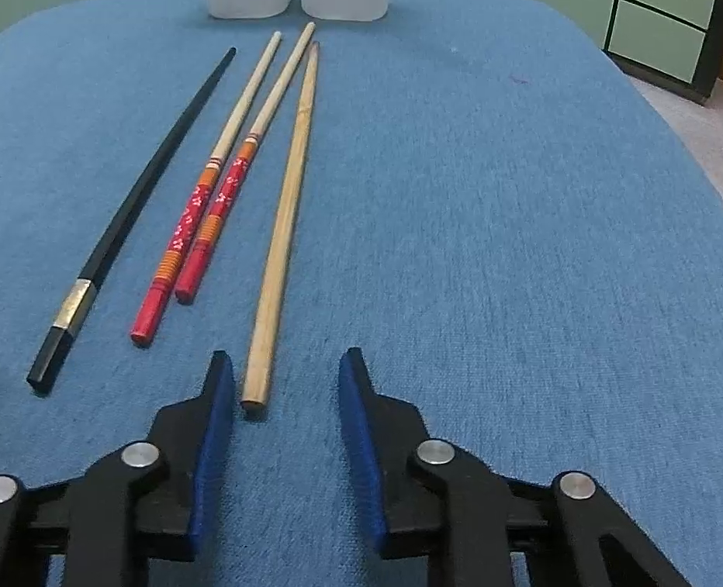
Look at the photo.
Which is nearer in depth, pixel (176,550) or pixel (144,366)?
pixel (176,550)
Under 0.1 metres from the camera, pixel (574,128)? Reply YES or NO.
NO
I want to know how far pixel (243,45) is from the camera. Give it in meters.
0.270
Tell me how far into the scene pixel (273,433) sits, measured from the camera. Give it in meters.
0.116
